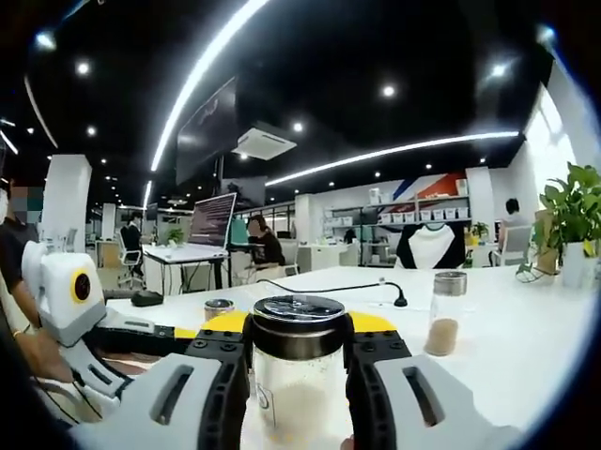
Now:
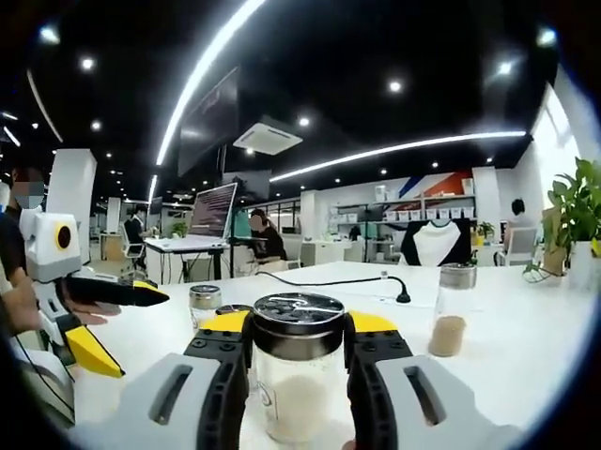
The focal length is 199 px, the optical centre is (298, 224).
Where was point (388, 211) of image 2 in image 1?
[382, 213]
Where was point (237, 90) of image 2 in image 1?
[235, 97]
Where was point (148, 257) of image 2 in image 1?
[147, 265]
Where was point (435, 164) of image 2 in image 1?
[428, 166]
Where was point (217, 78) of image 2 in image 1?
[215, 83]
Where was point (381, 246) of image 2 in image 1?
[377, 248]
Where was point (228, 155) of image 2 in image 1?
[226, 163]
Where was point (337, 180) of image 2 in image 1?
[331, 184]
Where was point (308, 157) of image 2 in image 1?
[302, 161]
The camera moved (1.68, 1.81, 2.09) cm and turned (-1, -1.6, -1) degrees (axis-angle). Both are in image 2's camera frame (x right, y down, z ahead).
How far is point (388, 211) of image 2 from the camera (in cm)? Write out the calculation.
Match in image 1: (382, 213)
Lens distortion: too large to triangulate
Depth by eye ≈ 497.5 cm
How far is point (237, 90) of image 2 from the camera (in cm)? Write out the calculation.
Match in image 1: (235, 97)
Lens distortion: too large to triangulate
Depth by eye ≈ 60.2 cm
